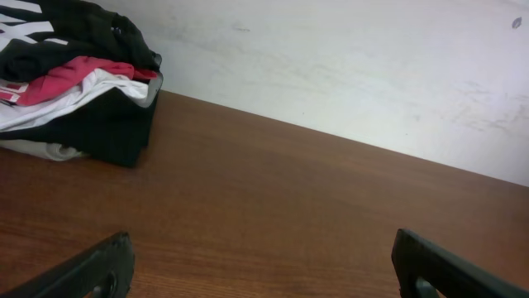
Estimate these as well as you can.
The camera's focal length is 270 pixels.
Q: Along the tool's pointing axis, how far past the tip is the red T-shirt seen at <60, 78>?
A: Looks like 253 mm.
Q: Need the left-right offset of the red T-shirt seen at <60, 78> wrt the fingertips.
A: 246 mm left, roughly.
